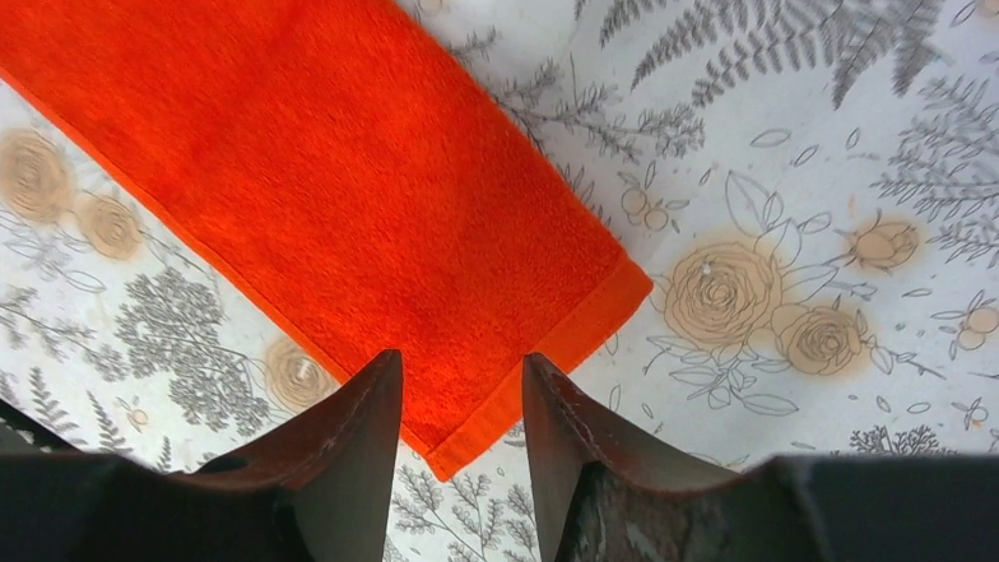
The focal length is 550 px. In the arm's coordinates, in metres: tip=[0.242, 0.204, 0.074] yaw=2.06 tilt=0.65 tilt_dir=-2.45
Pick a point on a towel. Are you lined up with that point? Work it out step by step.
Towel: pixel (269, 105)
Spot straight below the gripper: (488, 301)
Offset right in the image ~ -0.083 m
Offset up in the image ~ 0.074 m
Image right, in the arm's axes = (cos(yaw), sin(yaw)) = (cos(2.06), sin(2.06)) = (-0.470, 0.883)
Image up, in the arm's axes = (-sin(yaw), cos(yaw)) = (-0.883, -0.470)
Move = offset right * image right + offset up * image up = -0.083 * (-0.470, 0.883) + 0.074 * (-0.883, -0.470) = (-0.026, -0.108) m
New position = tip + move = (0.242, 0.204) + (-0.026, -0.108) = (0.216, 0.096) m
Length of the move = sqrt((-0.026)**2 + (-0.108)**2) = 0.111 m
Lined up (within 0.02 m)? 0.111 >= 0.02, so no
